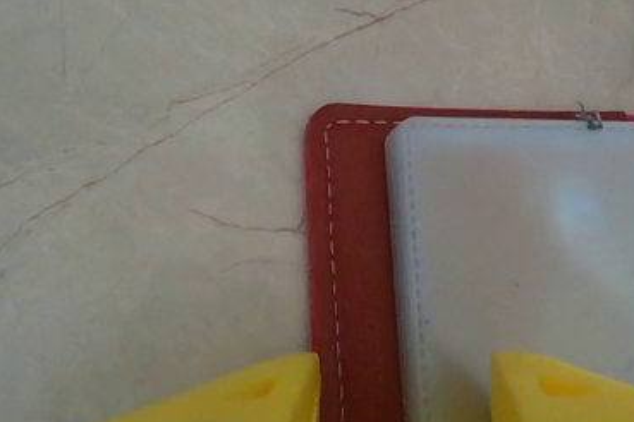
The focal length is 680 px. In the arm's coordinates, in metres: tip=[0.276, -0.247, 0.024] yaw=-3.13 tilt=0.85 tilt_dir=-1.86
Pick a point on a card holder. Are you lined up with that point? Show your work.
Card holder: at (356, 289)
Going straight down, the gripper lands at: (396, 390)
Error right in the picture ≈ -0.005 m
Error up in the picture ≈ 0.014 m
Picture right, in the arm's axes = (cos(yaw), sin(yaw)) = (cos(-3.13), sin(-3.13)) = (-1.000, -0.012)
Picture up, in the arm's axes = (-sin(yaw), cos(yaw)) = (0.012, -1.000)
Move = error right * picture right + error up * picture up = -0.005 * (-1.000, -0.012) + 0.014 * (0.012, -1.000) = (0.005, -0.014) m
Goal = tip + move = (0.276, -0.247) + (0.005, -0.014) = (0.281, -0.261) m
Distance to move = sqrt(0.005^2 + (-0.014)^2) = 0.015 m
Lined up (within 0.02 m)? 0.015 < 0.02, so yes
